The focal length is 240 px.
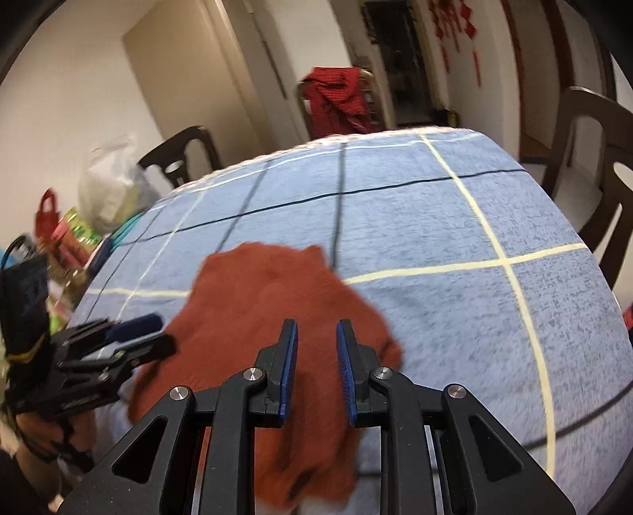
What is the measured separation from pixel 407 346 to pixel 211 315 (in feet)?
0.517

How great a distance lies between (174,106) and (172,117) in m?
0.068

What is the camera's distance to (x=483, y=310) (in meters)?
0.151

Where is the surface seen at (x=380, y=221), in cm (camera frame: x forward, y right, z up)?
(25.7, 7.2, 4.9)

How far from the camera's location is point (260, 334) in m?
0.161

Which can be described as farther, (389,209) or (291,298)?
(389,209)

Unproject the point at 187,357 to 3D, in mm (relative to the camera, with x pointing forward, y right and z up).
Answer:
(163, -100, -71)

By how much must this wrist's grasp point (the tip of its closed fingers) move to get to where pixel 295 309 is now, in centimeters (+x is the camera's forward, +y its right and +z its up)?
(3.8, -1.4, 0.6)

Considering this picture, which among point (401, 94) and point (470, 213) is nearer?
point (470, 213)

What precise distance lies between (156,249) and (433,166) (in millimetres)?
502

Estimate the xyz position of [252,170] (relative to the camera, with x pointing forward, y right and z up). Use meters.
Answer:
(0.499, -0.138, 0.213)

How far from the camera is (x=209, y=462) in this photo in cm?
4.0

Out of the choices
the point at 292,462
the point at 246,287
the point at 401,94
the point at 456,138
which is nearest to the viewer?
the point at 292,462

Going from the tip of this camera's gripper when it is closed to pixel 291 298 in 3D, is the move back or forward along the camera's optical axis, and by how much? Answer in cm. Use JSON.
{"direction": "forward", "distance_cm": 4.6}

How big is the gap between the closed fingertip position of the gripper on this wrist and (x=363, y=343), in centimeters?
3.4

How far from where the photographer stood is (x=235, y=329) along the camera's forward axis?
0.170m

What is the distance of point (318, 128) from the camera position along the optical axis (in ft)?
3.361

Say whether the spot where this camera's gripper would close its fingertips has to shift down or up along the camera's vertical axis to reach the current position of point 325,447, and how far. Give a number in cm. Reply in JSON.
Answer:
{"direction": "down", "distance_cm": 6.1}

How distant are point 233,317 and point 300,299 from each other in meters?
0.057

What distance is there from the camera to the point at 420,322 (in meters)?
0.164

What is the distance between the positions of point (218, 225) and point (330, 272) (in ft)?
0.855

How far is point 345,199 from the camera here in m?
0.310

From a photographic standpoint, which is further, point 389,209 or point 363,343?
point 389,209

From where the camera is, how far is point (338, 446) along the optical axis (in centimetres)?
10.5

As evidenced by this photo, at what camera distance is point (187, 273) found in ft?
0.997

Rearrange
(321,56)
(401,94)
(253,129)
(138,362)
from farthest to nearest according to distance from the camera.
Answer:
(401,94)
(321,56)
(253,129)
(138,362)

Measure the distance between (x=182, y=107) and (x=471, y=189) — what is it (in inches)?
51.33
